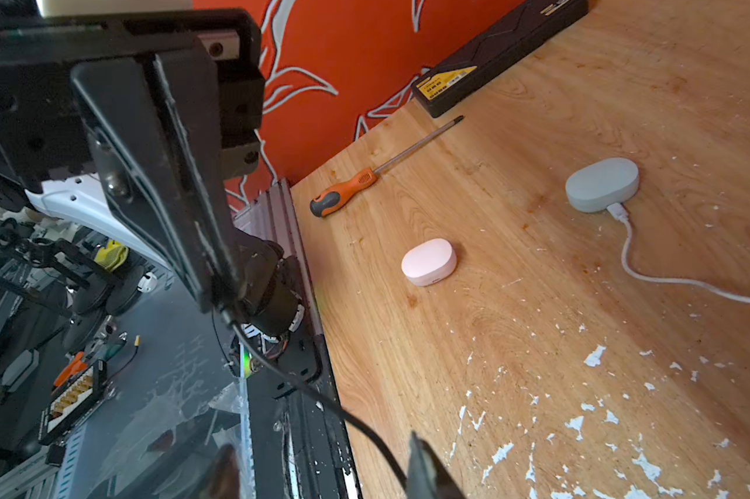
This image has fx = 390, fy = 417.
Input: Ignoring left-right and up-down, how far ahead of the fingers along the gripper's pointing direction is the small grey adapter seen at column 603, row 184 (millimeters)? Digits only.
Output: 299
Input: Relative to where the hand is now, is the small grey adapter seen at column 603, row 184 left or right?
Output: right
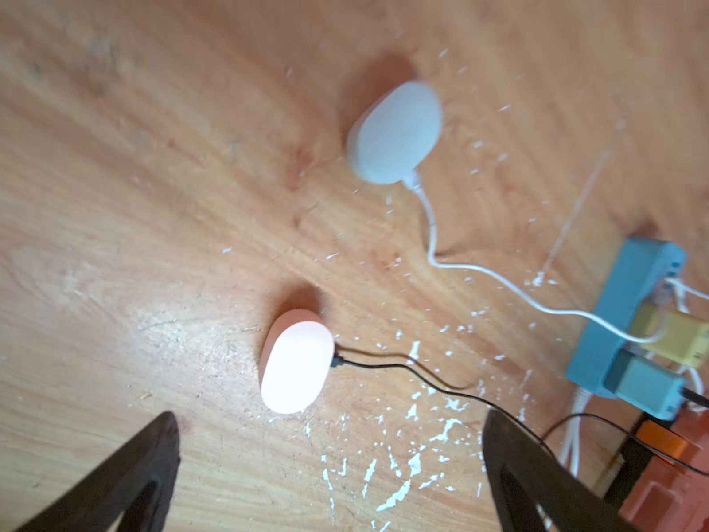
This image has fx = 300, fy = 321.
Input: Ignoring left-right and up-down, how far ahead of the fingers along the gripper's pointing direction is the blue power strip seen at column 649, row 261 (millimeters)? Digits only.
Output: 197
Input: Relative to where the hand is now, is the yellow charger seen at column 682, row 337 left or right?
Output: right
